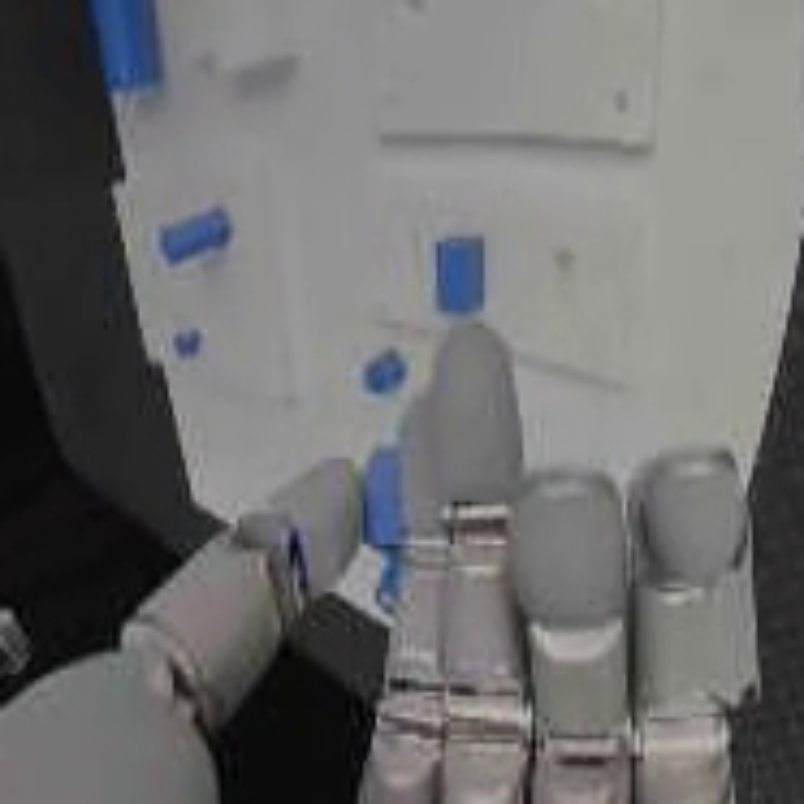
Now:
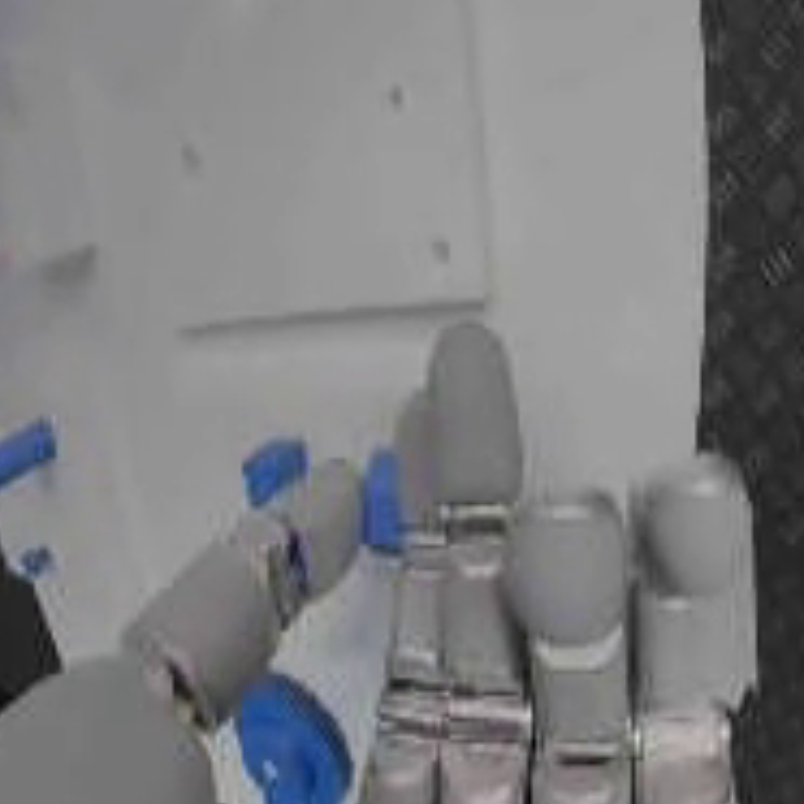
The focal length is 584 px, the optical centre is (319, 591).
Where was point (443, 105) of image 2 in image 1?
[636, 0]
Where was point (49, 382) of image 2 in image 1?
[229, 175]
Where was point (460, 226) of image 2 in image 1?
[639, 92]
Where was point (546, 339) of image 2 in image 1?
[693, 191]
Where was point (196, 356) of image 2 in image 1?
[390, 162]
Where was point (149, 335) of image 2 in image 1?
[345, 140]
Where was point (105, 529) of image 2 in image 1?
[267, 314]
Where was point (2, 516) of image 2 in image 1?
[150, 304]
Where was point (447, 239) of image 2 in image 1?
[627, 96]
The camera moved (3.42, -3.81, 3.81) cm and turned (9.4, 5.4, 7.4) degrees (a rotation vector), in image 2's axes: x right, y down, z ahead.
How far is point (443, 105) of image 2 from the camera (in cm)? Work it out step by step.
Match in image 1: (636, 0)
Lens distortion: too large to triangulate
Depth ≈ 11.0 cm
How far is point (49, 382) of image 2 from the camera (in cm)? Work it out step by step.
Match in image 1: (229, 175)
Lens distortion: too large to triangulate
Depth ≈ 25.0 cm
